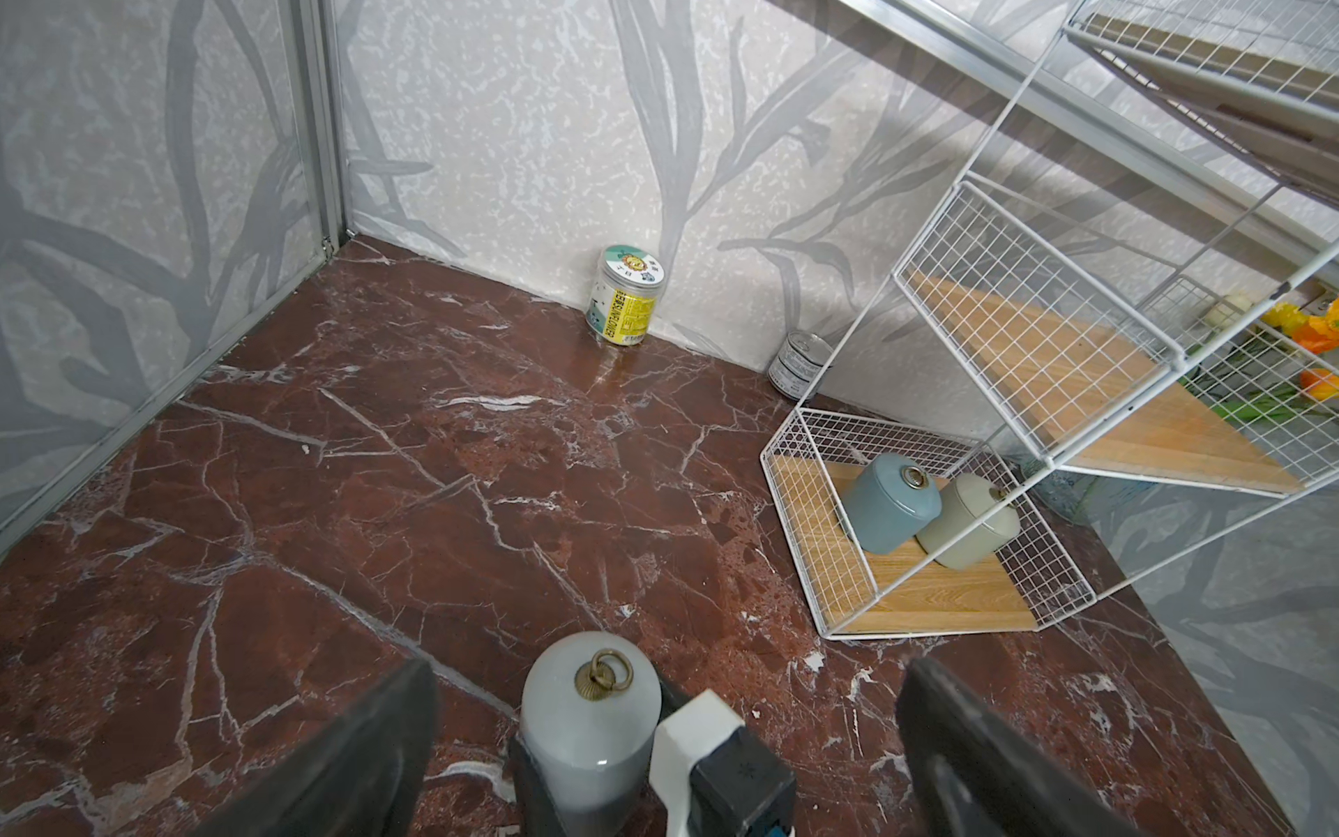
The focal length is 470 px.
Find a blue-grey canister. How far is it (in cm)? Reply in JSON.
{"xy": [888, 499], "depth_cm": 45.5}
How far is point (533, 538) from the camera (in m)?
0.390
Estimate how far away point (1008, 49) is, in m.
0.429
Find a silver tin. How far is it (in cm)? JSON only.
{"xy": [800, 363], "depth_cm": 62.6}
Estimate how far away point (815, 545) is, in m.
0.480
